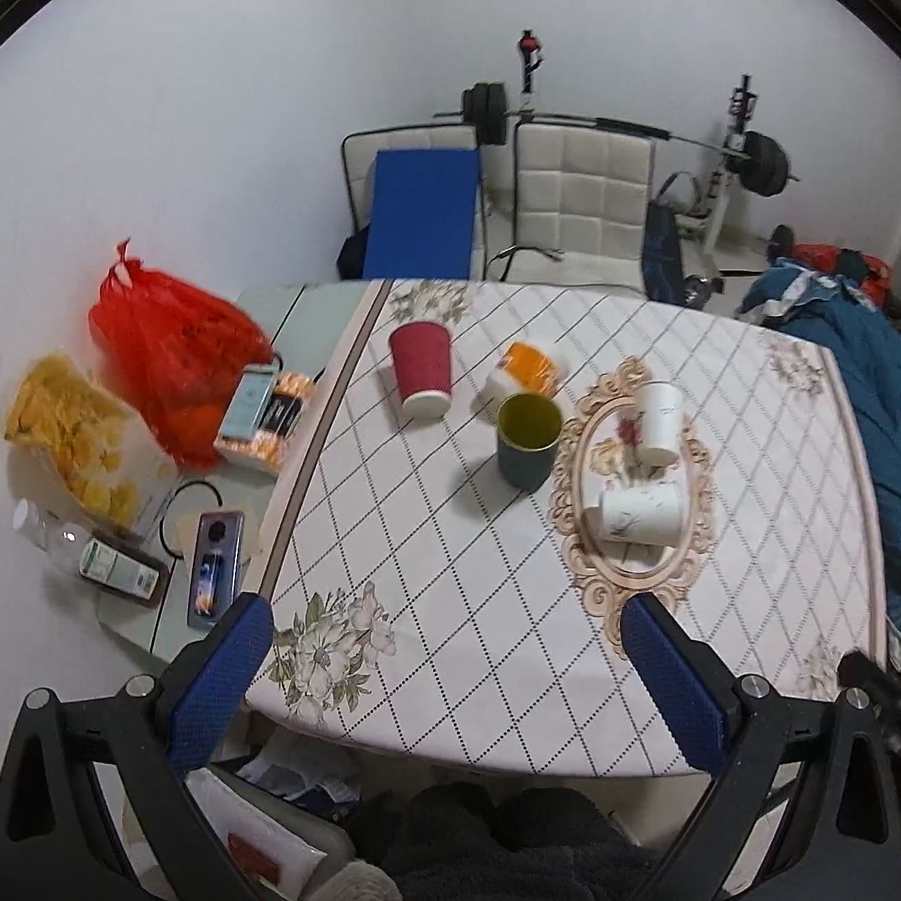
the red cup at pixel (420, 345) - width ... 70 millimetres
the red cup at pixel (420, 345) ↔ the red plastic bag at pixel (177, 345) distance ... 331 millimetres
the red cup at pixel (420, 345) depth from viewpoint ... 517 millimetres
